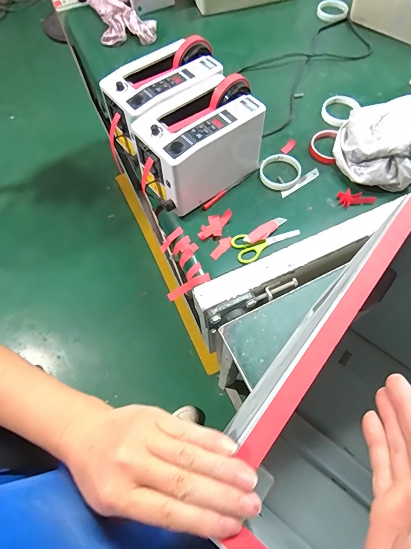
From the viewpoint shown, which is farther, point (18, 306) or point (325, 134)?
point (18, 306)

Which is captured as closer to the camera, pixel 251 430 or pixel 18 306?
pixel 251 430

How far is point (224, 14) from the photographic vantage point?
3.205 feet

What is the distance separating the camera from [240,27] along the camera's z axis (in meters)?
0.972

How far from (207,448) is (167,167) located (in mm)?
450

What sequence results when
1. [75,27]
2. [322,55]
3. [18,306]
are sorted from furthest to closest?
1. [18,306]
2. [75,27]
3. [322,55]

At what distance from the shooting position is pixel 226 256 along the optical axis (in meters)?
0.616

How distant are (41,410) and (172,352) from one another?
3.877 ft

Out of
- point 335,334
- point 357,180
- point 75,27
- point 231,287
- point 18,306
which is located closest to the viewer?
point 335,334

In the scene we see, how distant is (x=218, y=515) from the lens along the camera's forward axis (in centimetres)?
19.4

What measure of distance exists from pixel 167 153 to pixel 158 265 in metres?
0.950

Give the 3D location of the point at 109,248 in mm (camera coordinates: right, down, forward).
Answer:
(-434, -118, 1492)

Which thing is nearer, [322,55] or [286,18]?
[322,55]

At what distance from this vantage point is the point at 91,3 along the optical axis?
0.965 m

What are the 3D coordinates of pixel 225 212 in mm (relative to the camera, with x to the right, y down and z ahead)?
(39, -121, 644)

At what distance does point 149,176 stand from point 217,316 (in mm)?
294

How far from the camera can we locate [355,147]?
2.119ft

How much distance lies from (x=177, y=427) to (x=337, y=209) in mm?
564

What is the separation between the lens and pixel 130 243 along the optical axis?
148.6 centimetres

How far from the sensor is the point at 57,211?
1560mm

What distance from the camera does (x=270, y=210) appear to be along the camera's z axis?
2.160 feet

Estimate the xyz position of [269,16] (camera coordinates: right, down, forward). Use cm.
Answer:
(19.2, -77.5, 99.1)

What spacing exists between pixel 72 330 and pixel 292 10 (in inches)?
55.22
